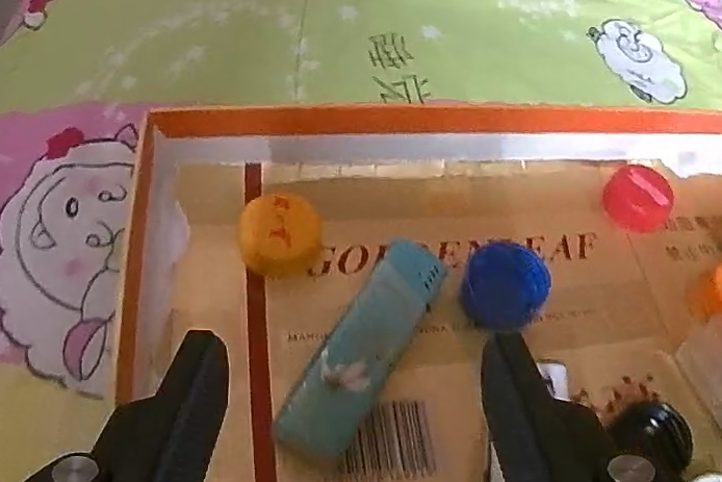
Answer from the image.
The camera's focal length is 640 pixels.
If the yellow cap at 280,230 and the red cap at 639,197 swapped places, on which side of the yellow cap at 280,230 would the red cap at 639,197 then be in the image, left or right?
Left.

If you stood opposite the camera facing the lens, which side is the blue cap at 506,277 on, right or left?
Left.

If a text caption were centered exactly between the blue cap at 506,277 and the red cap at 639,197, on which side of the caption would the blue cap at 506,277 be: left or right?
Left.

